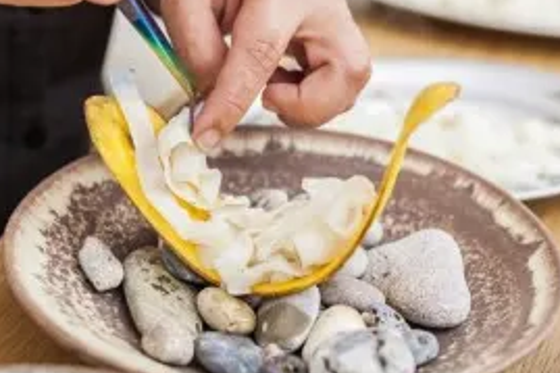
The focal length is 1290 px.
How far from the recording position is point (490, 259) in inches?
23.5

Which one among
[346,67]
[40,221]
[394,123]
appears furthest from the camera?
[394,123]

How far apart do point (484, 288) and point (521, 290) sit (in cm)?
2

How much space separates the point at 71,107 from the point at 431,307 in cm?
44

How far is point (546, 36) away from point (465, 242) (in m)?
0.50

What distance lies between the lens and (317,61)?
0.68 metres

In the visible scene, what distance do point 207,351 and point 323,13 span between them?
24cm

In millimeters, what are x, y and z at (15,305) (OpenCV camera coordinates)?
(-121, 54, 588)

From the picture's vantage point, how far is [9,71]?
0.85 m

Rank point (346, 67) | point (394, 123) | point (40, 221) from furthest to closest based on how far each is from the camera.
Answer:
point (394, 123) → point (346, 67) → point (40, 221)

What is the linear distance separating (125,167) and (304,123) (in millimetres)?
130

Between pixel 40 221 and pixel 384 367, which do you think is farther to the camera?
pixel 40 221

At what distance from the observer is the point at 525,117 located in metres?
0.91

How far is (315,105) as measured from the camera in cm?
67

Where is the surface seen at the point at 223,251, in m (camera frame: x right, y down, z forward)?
(-0.02, 0.03, 0.57)

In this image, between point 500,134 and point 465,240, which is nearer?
point 465,240

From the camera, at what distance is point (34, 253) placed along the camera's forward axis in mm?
545

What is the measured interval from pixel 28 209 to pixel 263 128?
0.16 m

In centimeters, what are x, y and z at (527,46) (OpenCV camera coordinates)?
(20, -11, 107)

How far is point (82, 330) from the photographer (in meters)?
0.49

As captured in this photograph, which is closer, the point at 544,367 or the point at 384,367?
the point at 384,367

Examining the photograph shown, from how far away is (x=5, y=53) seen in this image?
84 centimetres

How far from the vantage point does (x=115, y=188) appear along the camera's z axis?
0.62 metres
